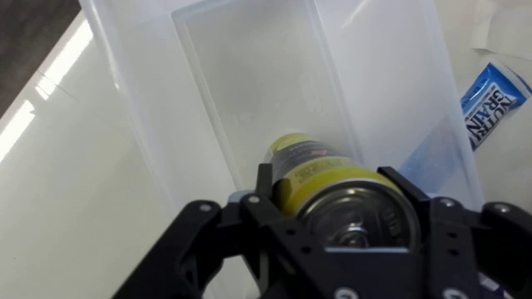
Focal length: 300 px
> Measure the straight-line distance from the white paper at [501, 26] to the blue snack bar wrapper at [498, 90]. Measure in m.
0.06
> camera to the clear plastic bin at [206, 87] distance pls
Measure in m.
0.27
